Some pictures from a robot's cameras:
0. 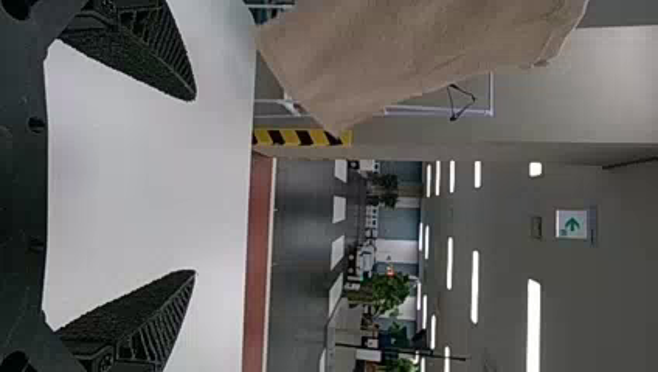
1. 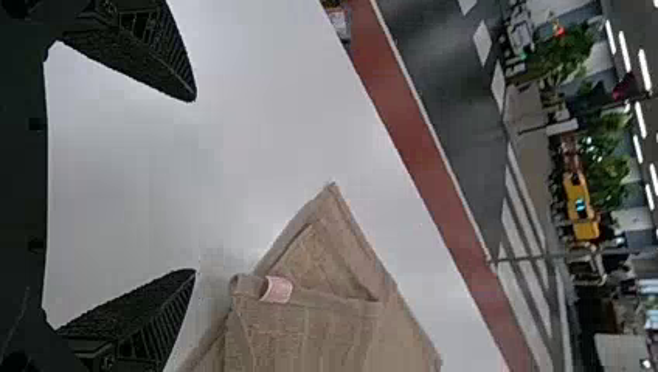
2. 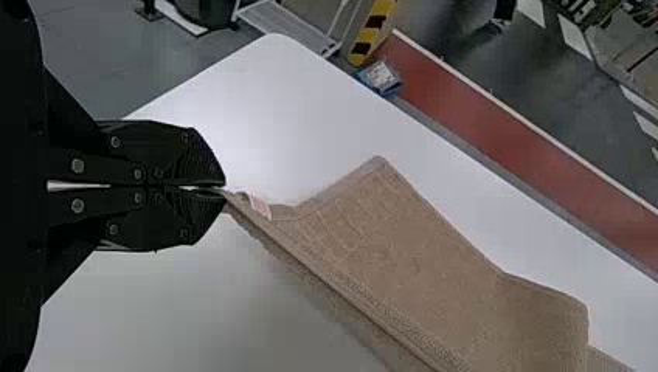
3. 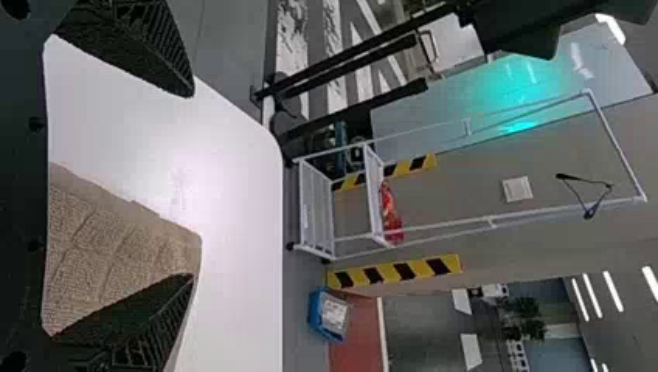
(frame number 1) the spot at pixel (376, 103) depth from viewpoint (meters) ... 2.4
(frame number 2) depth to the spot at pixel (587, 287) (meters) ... 0.5
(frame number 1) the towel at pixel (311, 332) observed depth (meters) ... 0.3
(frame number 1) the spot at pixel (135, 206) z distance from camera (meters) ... 0.2
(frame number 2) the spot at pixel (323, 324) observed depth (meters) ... 0.3
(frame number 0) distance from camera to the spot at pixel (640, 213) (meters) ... 2.2
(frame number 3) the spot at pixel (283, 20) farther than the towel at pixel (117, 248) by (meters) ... 2.2
